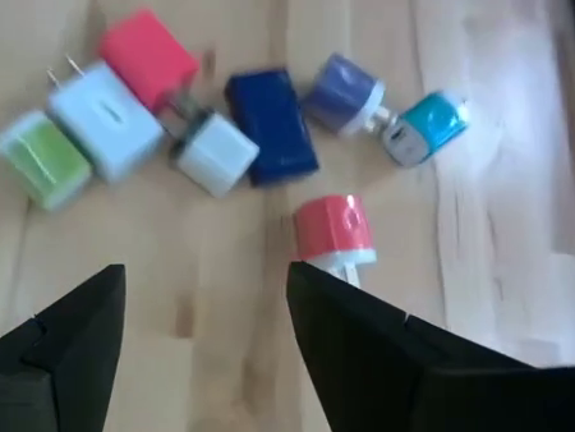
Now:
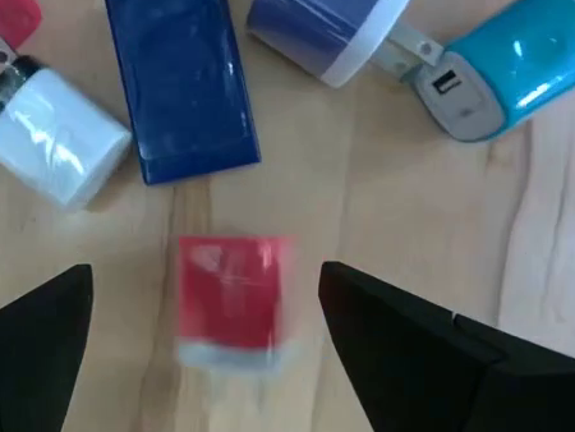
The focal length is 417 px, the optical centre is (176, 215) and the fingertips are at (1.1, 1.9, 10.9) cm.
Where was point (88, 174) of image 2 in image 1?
[239, 171]
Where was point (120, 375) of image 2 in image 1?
[241, 307]
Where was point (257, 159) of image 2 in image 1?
[318, 167]
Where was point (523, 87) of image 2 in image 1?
[436, 134]
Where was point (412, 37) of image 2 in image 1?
[384, 112]
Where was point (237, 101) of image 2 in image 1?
[306, 137]
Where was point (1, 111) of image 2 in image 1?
[193, 135]
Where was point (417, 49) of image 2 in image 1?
[386, 118]
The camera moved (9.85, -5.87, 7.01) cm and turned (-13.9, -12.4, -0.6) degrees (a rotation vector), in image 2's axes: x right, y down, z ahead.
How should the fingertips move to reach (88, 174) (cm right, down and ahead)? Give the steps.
Same point in image 1: (239, 171)
Lens distortion: small
With the camera's turn undone = (239, 171) rotated by (13.9, 12.4, 0.6) degrees = (344, 59)
Disparity in x = 344 - 88 = 256 px
Pixels from centre = 344 - 176 = 168 px
Depth = (focal length * move right - pixels from centre * move ahead) / disparity = (417 * 9.85 - 168 * 7.01) / 256 = (4107.45 - 1177.68) / 256 = 2929.77 / 256 = 11.4 cm
Right of the camera = (x - centre x) * depth / focal length = (88 - 176) * 11.4 / 417 = -2.4 cm
Down from the camera = (y - centre y) * depth / focal length = (174 - 215) * 11.4 / 417 = -1.1 cm
From the fingertips = (right, down, depth) - fingertips = (-2.4, -1.1, 11.4) - (1.1, 1.9, 10.9) = (-3.5, -3.0, 0.5) cm
Between the fingers? no
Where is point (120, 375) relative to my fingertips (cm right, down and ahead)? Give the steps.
Same point in image 1: (241, 307)
Lens distortion: small
With the camera's turn undone = (241, 307) rotated by (13.9, 12.4, 0.6) degrees = (335, 208)
Disparity in x = 335 - 120 = 215 px
Pixels from centre = 335 - 176 = 159 px
Depth = (focal length * move right - pixels from centre * move ahead) / disparity = (417 * 9.85 - 159 * 7.01) / 215 = (4107.45 - 1114.59) / 215 = 2992.86 / 215 = 13.9 cm
Right of the camera = (x - centre x) * depth / focal length = (120 - 176) * 13.9 / 417 = -1.9 cm
Down from the camera = (y - centre y) * depth / focal length = (375 - 215) * 13.9 / 417 = 5.3 cm
From the fingertips = (right, down, depth) - fingertips = (-1.9, 5.3, 13.9) - (1.1, 1.9, 10.9) = (-3.0, 3.4, 3.0) cm
Between the fingers? no
